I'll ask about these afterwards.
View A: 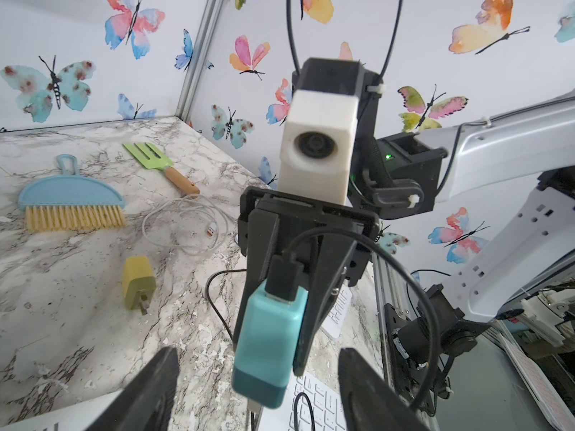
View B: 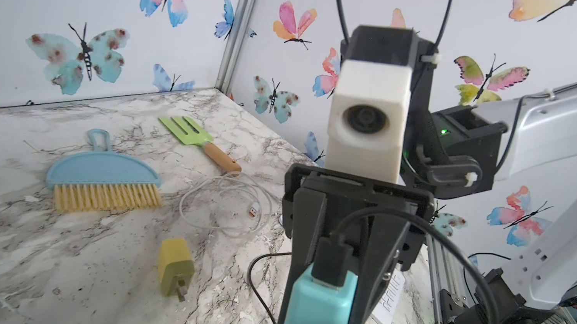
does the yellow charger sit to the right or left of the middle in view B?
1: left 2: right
1: left
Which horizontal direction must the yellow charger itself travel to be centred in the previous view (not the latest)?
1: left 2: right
2: right
